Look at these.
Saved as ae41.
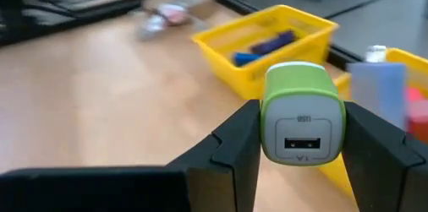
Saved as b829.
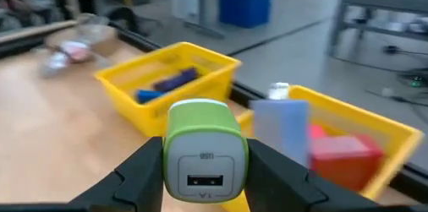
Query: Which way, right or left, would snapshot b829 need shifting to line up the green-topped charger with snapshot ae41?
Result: right
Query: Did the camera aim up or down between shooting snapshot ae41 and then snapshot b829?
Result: up
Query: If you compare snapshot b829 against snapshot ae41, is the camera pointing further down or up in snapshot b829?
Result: up
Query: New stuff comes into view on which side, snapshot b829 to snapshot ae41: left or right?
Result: left
